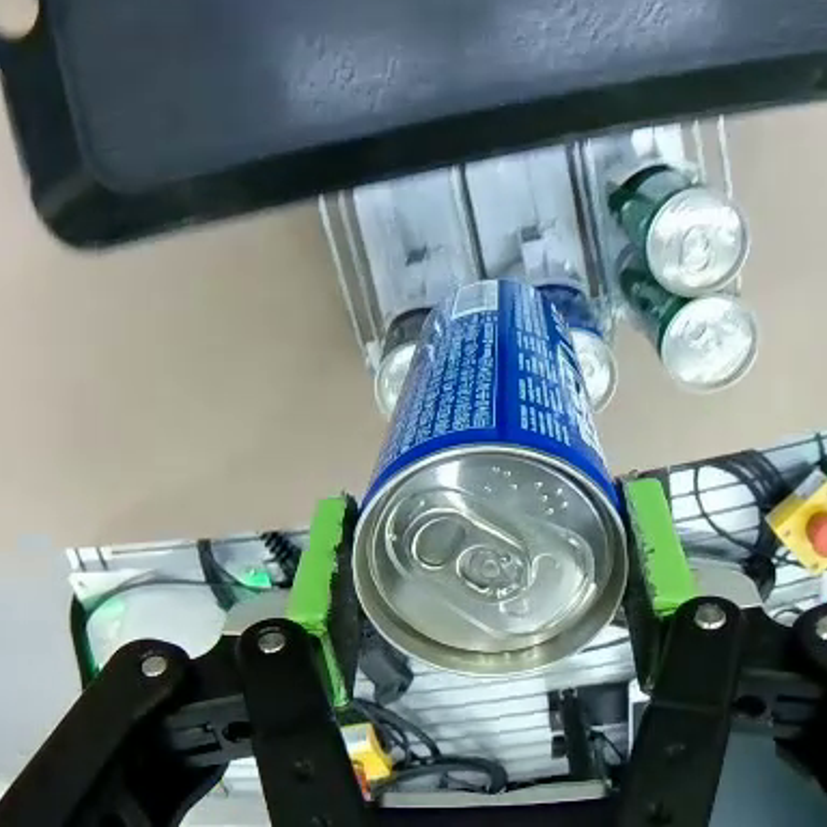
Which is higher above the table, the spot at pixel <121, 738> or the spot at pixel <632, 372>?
It's the spot at pixel <121, 738>.
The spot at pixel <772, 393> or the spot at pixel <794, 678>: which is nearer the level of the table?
The spot at pixel <772, 393> is lower.
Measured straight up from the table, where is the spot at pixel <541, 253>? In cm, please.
It's 3.3 centimeters up.
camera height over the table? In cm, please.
The camera is at 50.0 centimeters.
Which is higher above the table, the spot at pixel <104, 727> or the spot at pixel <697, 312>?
It's the spot at pixel <104, 727>.
